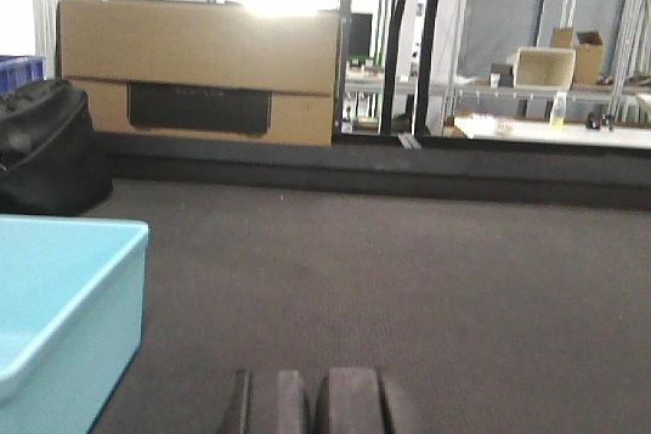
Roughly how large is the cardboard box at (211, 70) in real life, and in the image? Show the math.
Real size ~ 46.8 cm
Edge pixels: (61, 61), (335, 79)
Apparent size = sqrt((335 - 61)**2 + (79 - 61)**2) = 275 px
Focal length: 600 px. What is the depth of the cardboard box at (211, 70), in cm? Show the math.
Distance from the camera = focal length * real size / apparent size = 600 * 46.8 / 275 = 102.1 cm
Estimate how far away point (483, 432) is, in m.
0.41
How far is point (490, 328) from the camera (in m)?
0.56
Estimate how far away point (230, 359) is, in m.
0.48
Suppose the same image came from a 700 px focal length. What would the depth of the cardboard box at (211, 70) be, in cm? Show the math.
Distance from the camera = focal length * real size / apparent size = 700 * 46.8 / 275 = 119.1 cm
